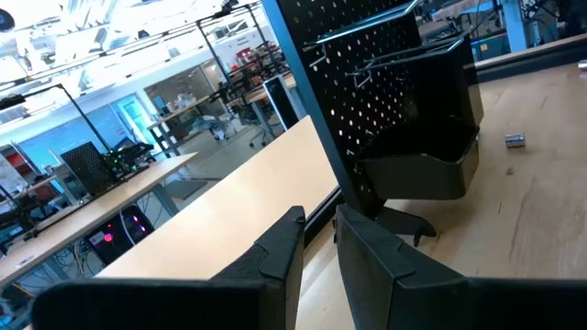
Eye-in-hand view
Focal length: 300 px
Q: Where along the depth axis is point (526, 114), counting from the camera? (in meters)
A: 0.455
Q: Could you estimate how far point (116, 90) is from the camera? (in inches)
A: 173.2
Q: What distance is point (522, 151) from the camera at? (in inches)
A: 15.0
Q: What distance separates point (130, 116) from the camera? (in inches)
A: 176.1
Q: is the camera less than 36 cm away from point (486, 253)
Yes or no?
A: Yes
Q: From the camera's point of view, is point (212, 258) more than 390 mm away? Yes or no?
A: Yes
